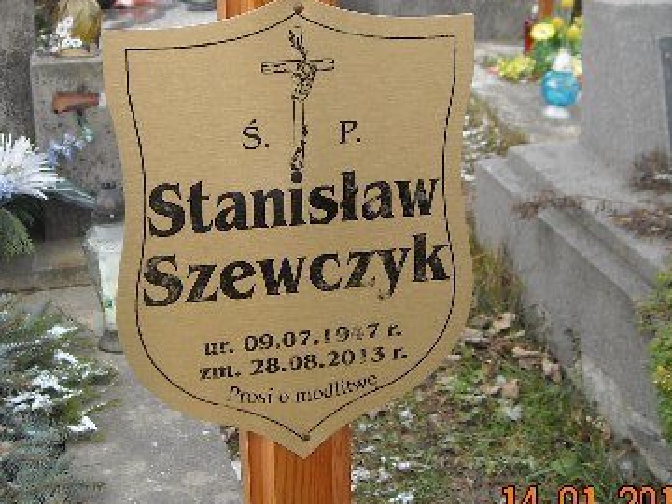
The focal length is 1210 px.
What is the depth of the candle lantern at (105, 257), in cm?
224.6
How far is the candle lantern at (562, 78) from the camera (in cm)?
484.1
